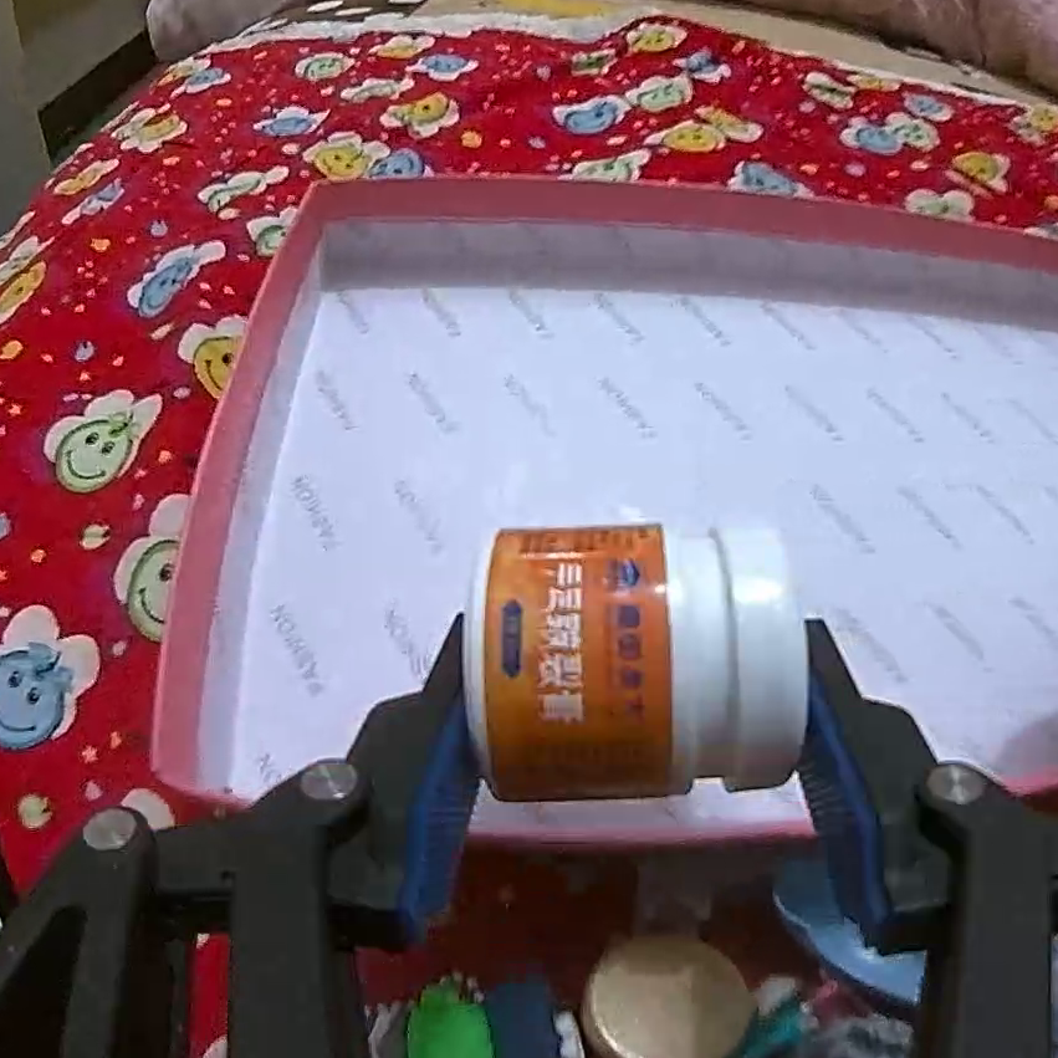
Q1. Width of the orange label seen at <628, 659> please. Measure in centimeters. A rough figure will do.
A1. 2

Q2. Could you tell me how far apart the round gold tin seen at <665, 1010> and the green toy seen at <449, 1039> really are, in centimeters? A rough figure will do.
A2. 4

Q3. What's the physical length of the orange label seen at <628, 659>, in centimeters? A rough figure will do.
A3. 4

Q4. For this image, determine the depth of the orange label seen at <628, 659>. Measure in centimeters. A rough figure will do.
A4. 9

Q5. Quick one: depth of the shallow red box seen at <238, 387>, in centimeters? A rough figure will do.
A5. 16

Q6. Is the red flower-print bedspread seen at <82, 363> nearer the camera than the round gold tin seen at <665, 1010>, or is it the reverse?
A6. round gold tin

